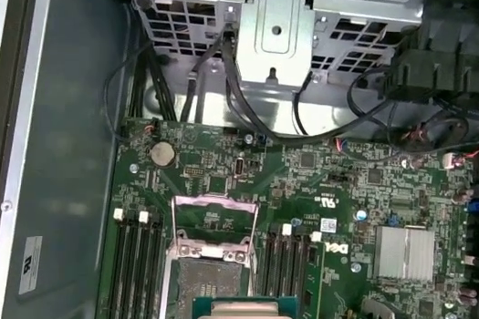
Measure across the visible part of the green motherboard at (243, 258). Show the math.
Physical span: about 30.0 cm
Opposite edges: (104, 247), (463, 277)
Span in the image = sqrt((463 - 104)^2 + (277 - 247)^2) = 360 px
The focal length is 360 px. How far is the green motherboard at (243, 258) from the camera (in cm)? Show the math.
Distance = focal length * physical span / span in the image = 360 * 30.0 / 360 = 30.0 cm
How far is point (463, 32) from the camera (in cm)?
23.7
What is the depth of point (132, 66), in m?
0.328
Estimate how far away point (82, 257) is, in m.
0.264
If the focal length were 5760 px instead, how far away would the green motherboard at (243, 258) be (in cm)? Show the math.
Distance = focal length * physical span / span in the image = 5760 * 30.0 / 360 = 480.0 cm
